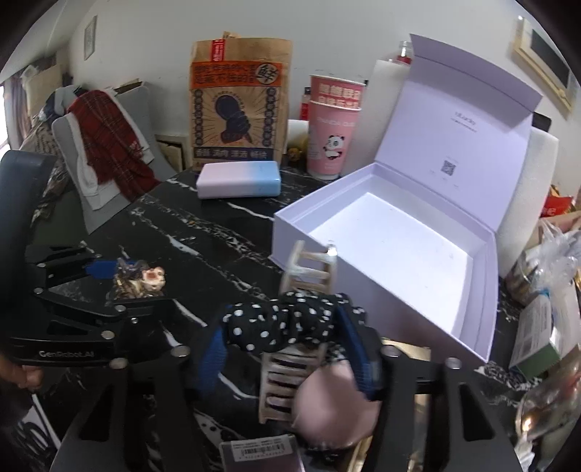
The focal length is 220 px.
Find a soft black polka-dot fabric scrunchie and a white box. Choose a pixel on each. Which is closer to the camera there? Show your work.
Soft black polka-dot fabric scrunchie: at (299, 317), depth ≈ 10.3 cm
White box: at (412, 223), depth ≈ 30.1 cm
Compare the depths: 10.3 < 30.1
Closer: soft black polka-dot fabric scrunchie
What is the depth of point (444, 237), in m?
0.28
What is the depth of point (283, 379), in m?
0.11
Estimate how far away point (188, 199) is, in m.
0.31
